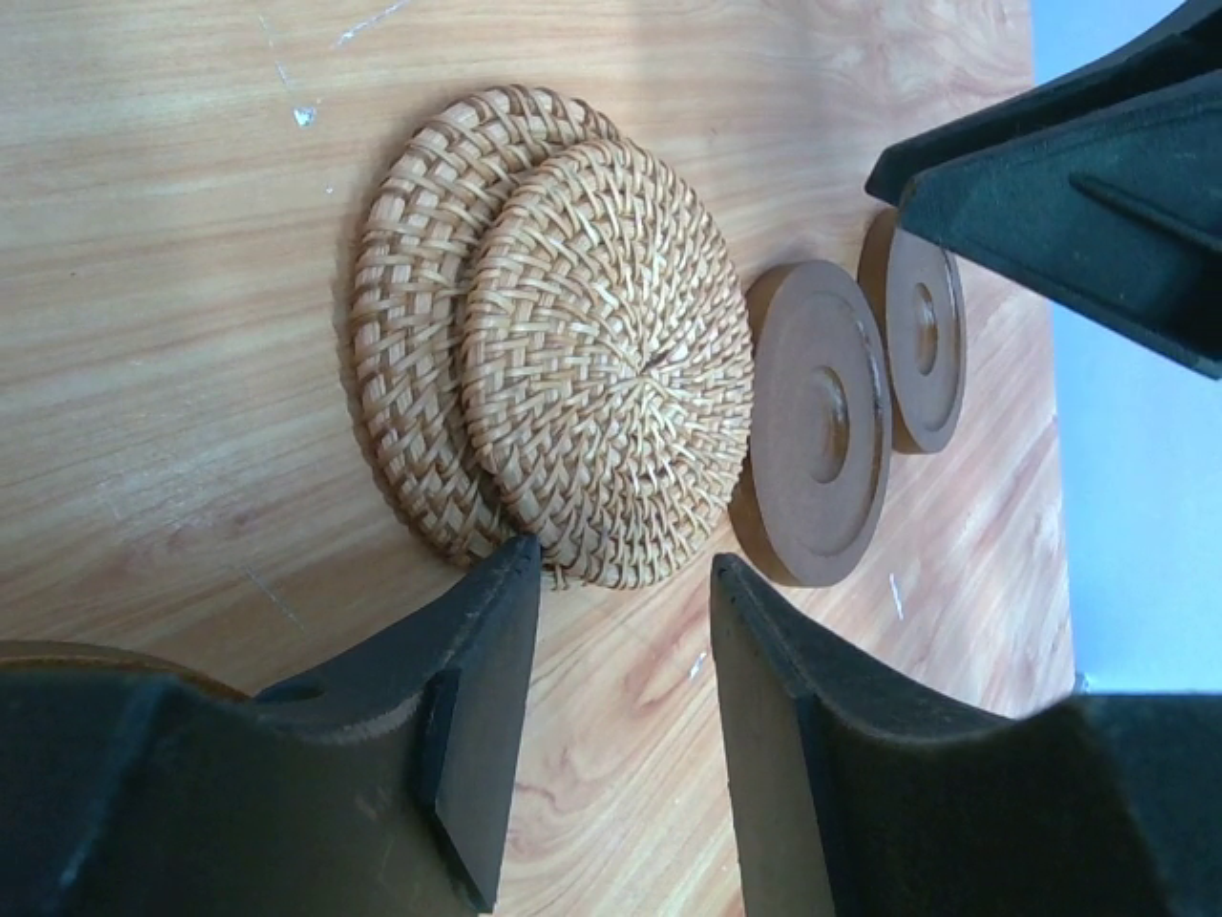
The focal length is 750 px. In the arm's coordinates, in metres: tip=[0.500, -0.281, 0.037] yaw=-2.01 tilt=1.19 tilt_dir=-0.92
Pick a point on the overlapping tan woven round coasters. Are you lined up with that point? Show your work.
Overlapping tan woven round coasters: pixel (573, 363)
Where the gripper would land, going straight down: (584, 556)
Offset right in the picture ≈ -0.007 m
Offset up in the picture ≈ 0.039 m
Picture right, in the arm's axes = (cos(yaw), sin(yaw)) = (cos(-2.01), sin(-2.01)) = (-0.425, -0.905)
Picture up, in the arm's axes = (-sin(yaw), cos(yaw)) = (0.905, -0.425)
Move = offset right · picture right + offset up · picture up = -0.007 · (-0.425, -0.905) + 0.039 · (0.905, -0.425) = (0.038, -0.010) m
Goal = tip + move = (0.500, -0.281) + (0.038, -0.010) = (0.538, -0.291) m
Distance to move = √(0.038² + (-0.010)²) = 0.039 m
Lined up (within 0.02 m)? 0.039 ≥ 0.02, so no
